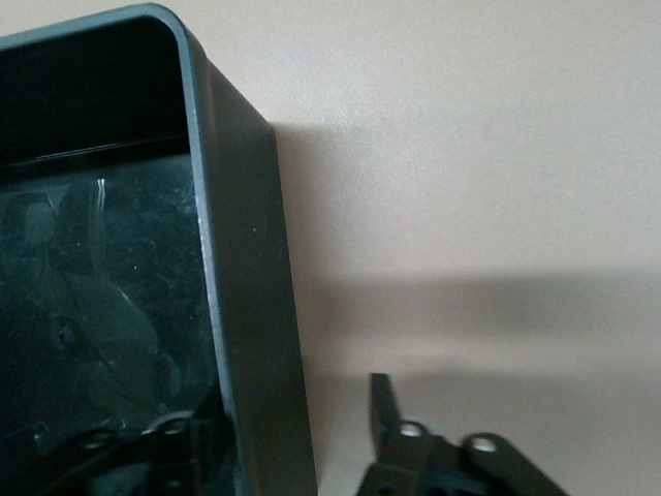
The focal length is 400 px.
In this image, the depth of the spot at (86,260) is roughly 0.241 m.
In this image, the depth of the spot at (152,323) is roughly 0.236 m.
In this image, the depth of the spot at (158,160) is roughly 0.227 m.
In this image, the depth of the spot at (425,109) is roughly 0.206 m.
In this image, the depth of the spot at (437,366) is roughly 0.213 m.
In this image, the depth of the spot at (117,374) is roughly 0.243 m.
